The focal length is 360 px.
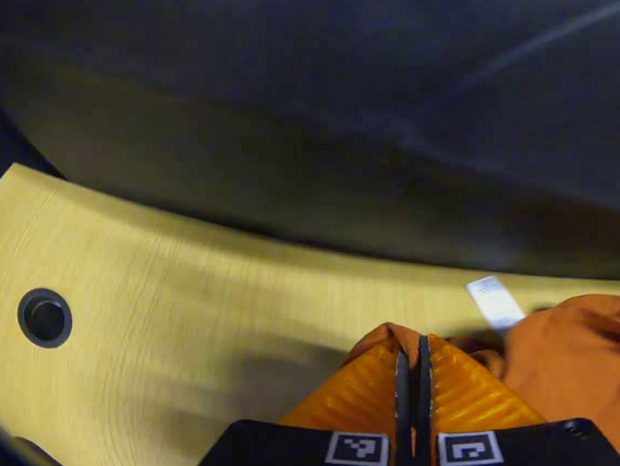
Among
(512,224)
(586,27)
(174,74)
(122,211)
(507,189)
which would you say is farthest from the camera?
(122,211)

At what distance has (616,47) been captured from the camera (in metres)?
0.10

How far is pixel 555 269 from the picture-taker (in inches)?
11.93

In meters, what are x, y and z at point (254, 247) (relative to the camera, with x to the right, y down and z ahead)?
(-0.047, 0.014, 0.292)

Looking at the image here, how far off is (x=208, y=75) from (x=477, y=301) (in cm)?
30.4

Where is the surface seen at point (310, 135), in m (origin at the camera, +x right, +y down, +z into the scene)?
(-0.002, -0.062, 0.193)

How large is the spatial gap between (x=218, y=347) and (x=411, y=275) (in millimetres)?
181

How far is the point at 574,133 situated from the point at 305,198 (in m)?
0.19

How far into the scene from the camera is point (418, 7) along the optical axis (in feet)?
0.39

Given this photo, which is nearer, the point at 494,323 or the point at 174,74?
the point at 174,74

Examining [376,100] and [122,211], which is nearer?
[376,100]

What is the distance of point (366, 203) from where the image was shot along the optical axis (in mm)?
241

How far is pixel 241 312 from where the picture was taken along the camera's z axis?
253mm

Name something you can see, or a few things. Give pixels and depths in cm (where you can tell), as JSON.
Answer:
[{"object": "rust-orange garment", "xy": [598, 372]}, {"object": "white tag", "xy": [496, 302], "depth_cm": 30.0}]

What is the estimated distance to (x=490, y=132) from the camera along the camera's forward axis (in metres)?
0.17

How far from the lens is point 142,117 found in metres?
0.20

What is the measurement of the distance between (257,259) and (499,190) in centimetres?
19.6

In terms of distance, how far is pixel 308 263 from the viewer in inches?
11.56
